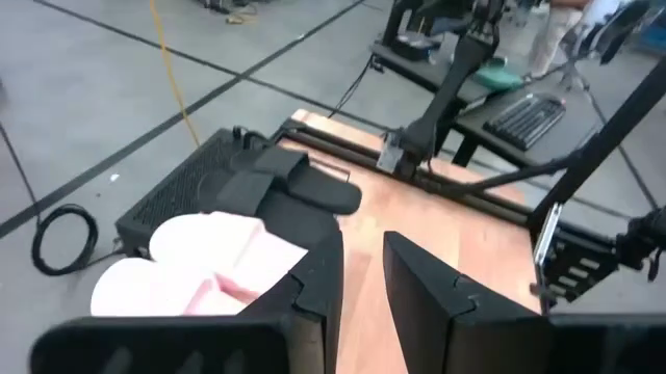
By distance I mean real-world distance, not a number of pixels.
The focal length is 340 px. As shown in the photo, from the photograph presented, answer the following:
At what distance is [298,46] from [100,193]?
2699 mm

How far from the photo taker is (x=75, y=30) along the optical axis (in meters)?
2.953

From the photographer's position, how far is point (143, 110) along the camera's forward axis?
2334 millimetres

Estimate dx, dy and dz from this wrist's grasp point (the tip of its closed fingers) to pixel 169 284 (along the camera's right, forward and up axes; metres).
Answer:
(-0.199, 0.270, -0.088)

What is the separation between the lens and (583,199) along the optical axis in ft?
8.158

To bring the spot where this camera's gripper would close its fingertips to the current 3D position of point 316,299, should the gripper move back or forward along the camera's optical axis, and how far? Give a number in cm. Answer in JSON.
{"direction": "back", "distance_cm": 4.6}

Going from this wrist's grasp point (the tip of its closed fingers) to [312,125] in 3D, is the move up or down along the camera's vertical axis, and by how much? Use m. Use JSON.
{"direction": "up", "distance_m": 0.219}

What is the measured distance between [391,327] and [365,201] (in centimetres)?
32.7

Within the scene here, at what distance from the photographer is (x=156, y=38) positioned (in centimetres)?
315.4

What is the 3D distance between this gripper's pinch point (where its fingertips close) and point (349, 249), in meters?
0.627

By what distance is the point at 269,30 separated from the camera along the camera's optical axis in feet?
12.745

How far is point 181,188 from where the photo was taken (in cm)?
110.9

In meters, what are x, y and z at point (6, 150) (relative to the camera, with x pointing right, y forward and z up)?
(-1.805, 1.832, 0.219)

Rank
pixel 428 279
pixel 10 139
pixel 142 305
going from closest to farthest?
1. pixel 428 279
2. pixel 142 305
3. pixel 10 139

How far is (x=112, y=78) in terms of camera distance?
8.330 feet

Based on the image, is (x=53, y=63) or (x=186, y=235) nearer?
(x=186, y=235)

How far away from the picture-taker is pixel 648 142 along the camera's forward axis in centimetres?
349.7

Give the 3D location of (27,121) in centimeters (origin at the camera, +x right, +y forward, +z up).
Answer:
(-187.2, 202.5, 42.0)

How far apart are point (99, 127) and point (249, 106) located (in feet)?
3.333

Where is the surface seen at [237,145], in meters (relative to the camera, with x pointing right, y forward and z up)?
(-0.384, 1.324, 0.173)

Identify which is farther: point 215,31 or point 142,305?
point 215,31

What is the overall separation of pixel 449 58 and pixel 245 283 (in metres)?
1.213

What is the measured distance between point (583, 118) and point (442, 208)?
3.160 ft

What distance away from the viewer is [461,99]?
1148 millimetres

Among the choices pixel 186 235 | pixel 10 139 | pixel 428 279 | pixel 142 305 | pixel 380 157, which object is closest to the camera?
pixel 428 279

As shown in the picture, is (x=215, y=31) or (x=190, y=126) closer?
(x=190, y=126)

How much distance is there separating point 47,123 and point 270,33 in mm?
2480
